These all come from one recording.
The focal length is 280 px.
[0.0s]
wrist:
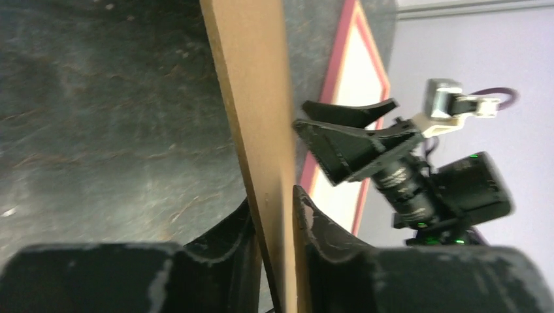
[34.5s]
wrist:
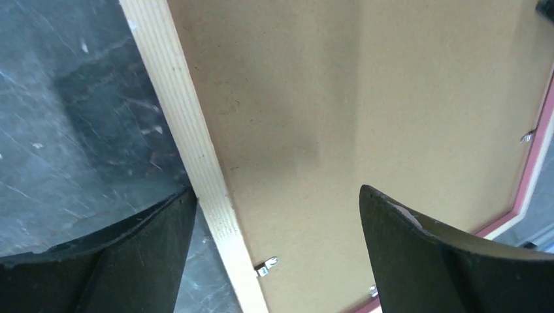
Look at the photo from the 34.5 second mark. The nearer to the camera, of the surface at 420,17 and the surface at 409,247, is the surface at 409,247.
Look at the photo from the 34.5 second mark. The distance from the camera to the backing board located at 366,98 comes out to 17.5 cm.
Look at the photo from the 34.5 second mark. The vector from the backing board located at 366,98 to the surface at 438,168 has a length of 11.4 cm.
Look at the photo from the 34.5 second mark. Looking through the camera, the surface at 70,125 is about 11.8 cm away.
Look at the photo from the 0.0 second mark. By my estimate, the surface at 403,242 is 73.9 cm from the camera.
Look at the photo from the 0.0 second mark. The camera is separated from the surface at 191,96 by 23.8 cm.
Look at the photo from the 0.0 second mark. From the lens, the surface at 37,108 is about 15.3 cm away.
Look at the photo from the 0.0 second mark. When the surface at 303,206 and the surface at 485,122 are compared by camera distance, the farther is the surface at 485,122.
